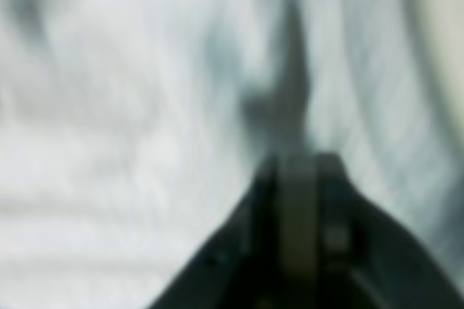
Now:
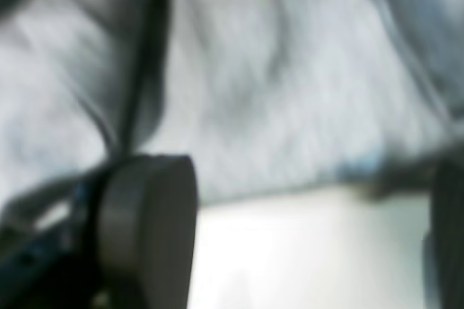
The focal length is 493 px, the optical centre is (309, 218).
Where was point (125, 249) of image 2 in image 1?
moved
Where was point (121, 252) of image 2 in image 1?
moved
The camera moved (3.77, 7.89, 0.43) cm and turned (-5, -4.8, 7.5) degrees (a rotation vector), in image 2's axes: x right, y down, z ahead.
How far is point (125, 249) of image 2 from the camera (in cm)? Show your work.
In image 1: it moved, so can't triangulate
Estimated depth ≈ 8.0 cm
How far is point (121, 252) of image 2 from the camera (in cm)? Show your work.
In image 1: it moved, so can't triangulate
Estimated depth ≈ 8.0 cm
